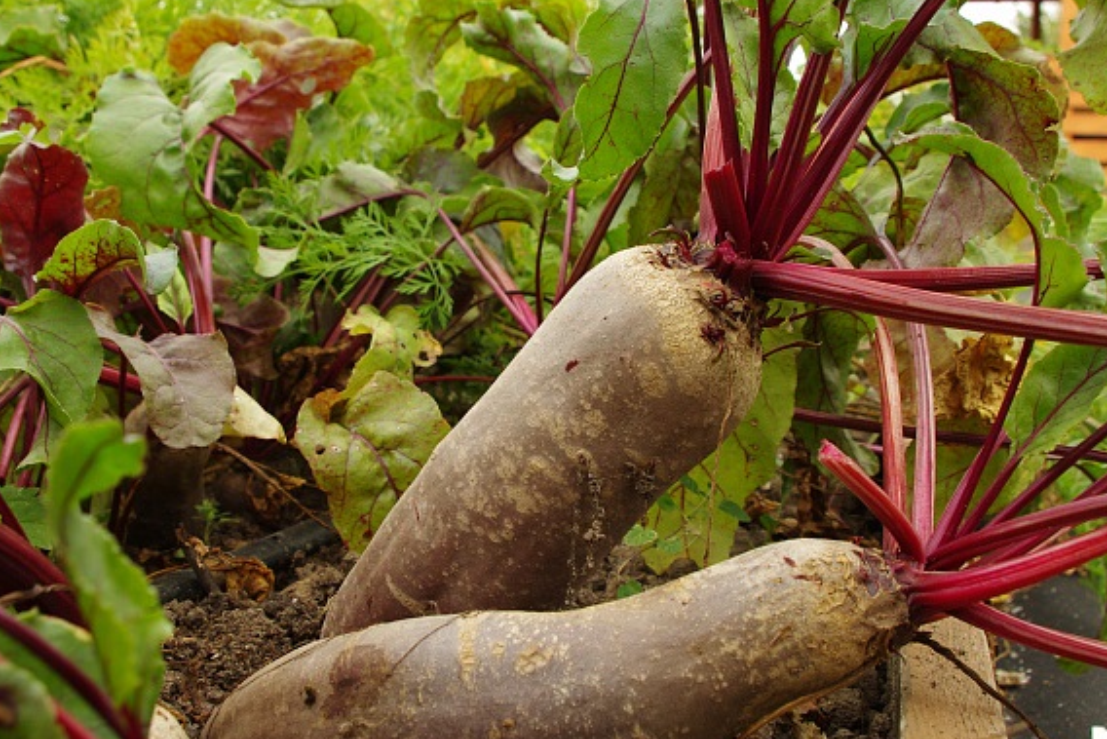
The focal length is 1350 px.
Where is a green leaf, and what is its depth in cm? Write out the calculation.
Location: (106, 564)
Opposite edges: (78, 424), (141, 720)
Size in pixels = sqrt((141 - 78)**2 + (720 - 424)**2) = 303 px
Physical size ~ 8.0 cm
Depth = focal length * physical size / size in pixels = 1350 * 8.0 / 303 = 35.6 cm
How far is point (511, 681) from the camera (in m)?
0.511
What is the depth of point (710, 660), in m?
0.507
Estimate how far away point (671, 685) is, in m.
0.506
